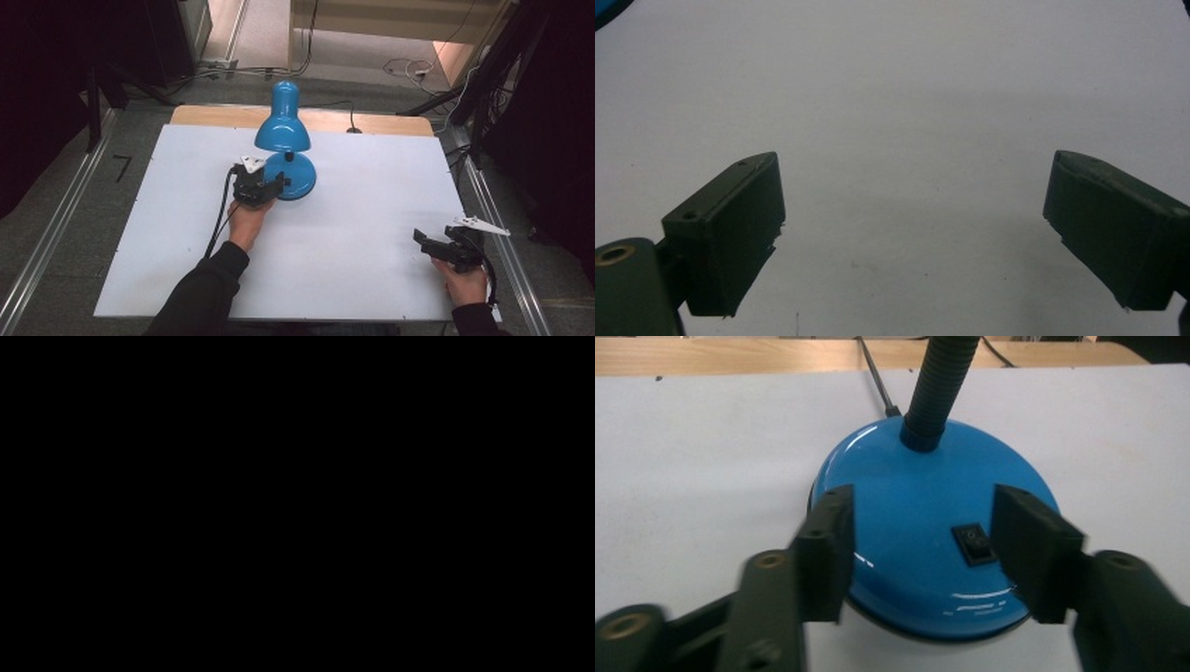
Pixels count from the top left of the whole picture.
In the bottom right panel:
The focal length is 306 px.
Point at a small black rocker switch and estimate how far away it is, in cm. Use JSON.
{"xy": [977, 544], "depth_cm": 13.9}
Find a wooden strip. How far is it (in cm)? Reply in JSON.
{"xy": [736, 353], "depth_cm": 28.2}
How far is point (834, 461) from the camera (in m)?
0.164
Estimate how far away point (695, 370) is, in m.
0.256
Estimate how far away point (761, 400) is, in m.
0.224
